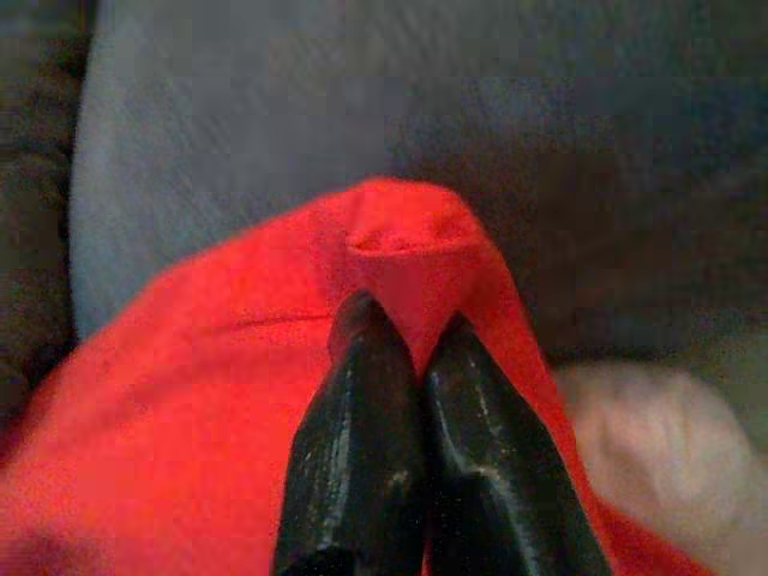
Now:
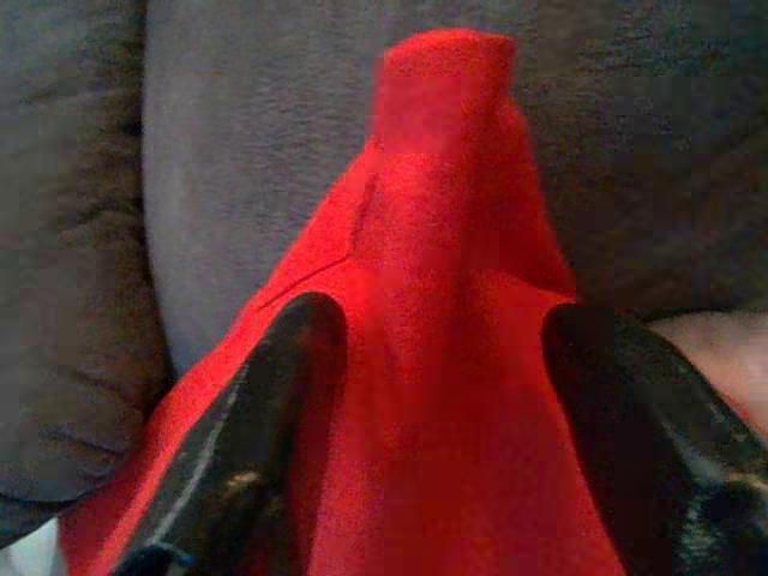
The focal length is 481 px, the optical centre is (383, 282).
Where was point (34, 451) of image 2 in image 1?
out of view
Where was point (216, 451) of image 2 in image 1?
on the gripper
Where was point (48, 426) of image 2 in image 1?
out of view
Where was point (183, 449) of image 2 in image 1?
on the gripper
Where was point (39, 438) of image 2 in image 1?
out of view
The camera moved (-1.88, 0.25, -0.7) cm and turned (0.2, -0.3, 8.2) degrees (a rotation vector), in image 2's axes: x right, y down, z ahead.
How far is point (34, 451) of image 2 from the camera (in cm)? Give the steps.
In image 1: out of view, so can't triangulate
Estimated depth ≈ 22.0 cm
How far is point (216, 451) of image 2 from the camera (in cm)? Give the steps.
In image 1: it moves with the camera, so can't triangulate
Estimated depth ≈ 6.1 cm
